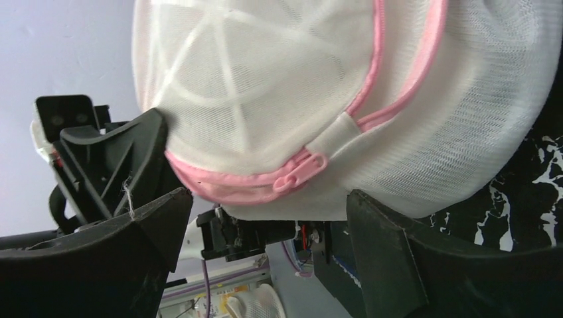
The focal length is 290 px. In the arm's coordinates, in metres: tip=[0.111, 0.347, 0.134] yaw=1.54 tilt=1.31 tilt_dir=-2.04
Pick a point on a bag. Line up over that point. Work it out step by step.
Bag: pixel (325, 97)
Where the gripper would land: (266, 195)
Gap right in the image ≈ 0.008 m
Gap up in the image ≈ 0.051 m
Image right, in the arm's axes = (cos(yaw), sin(yaw)) = (cos(1.54), sin(1.54)) = (0.031, 1.000)
Image up, in the arm's axes = (-sin(yaw), cos(yaw)) = (-1.000, 0.031)
Move = gap right · image right + gap up · image up = 0.008 · (0.031, 1.000) + 0.051 · (-1.000, 0.031) = (-0.051, 0.010) m
New position = tip + move = (0.111, 0.347) + (-0.051, 0.010) = (0.060, 0.357) m
Distance to move = √((-0.051)² + 0.010²) = 0.052 m
Lined up already (within 0.02 m)? 0.052 ≥ 0.02, so no
